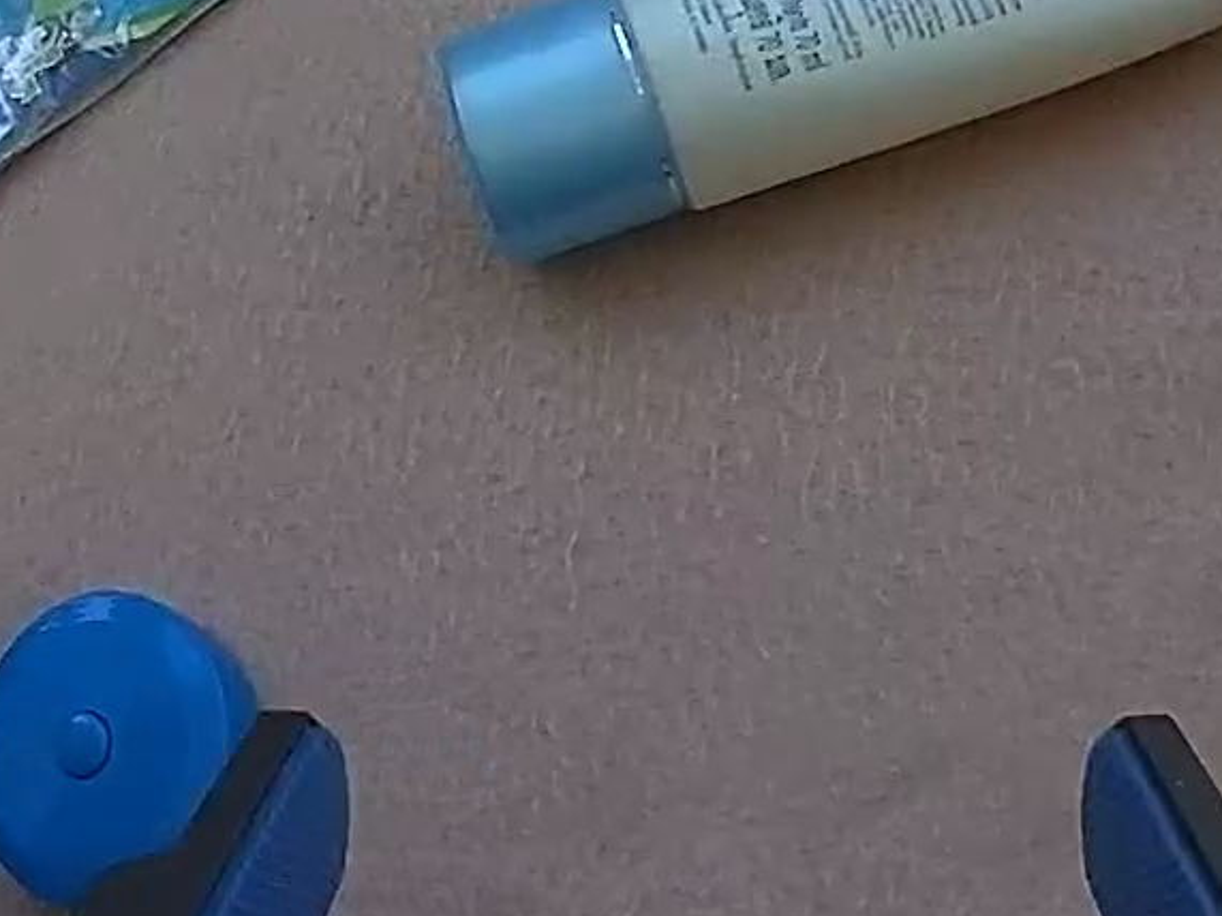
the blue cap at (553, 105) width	0.03m.
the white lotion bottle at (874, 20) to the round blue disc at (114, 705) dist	0.15m.
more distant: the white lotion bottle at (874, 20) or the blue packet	The blue packet.
